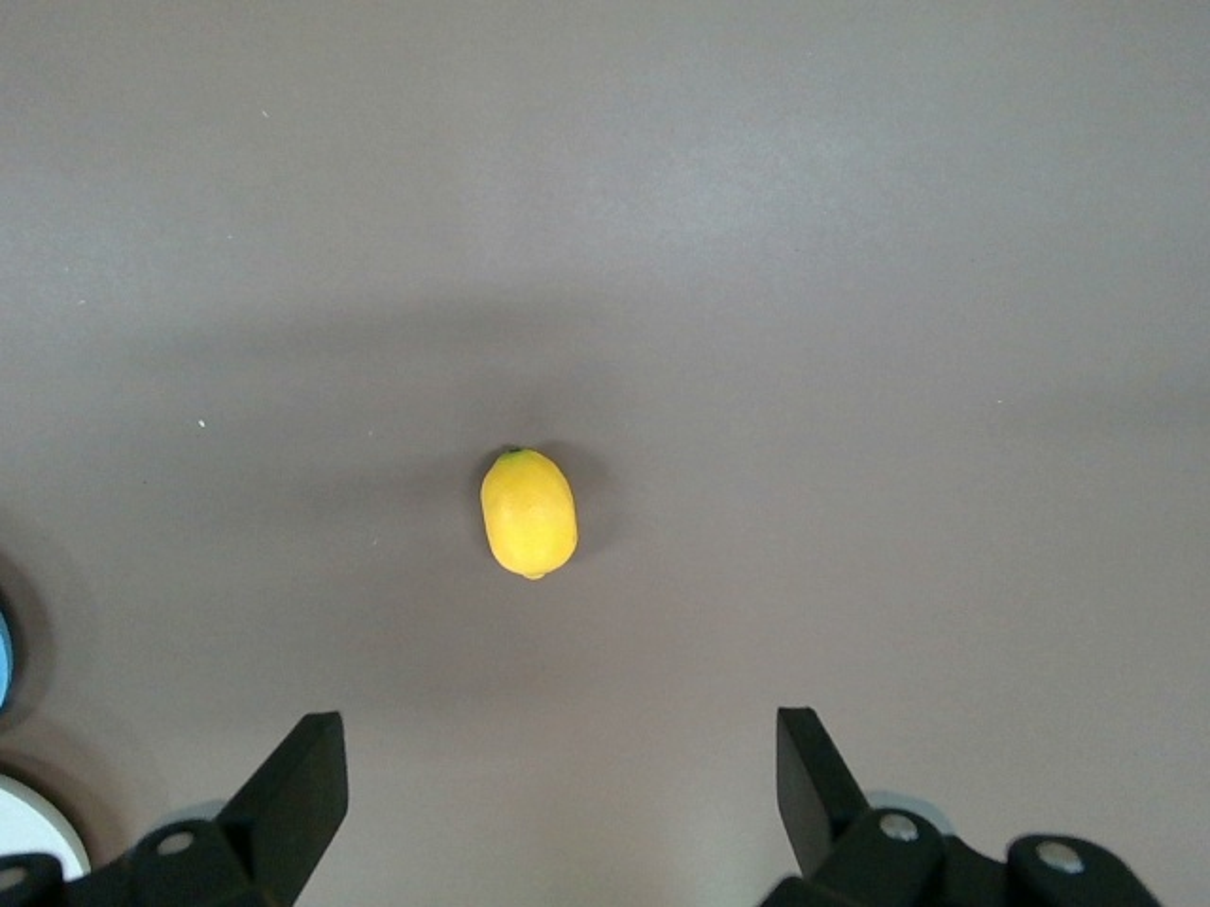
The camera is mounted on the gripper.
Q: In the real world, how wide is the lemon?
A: 6 cm
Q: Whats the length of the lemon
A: 9 cm
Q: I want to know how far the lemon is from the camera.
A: 47 cm
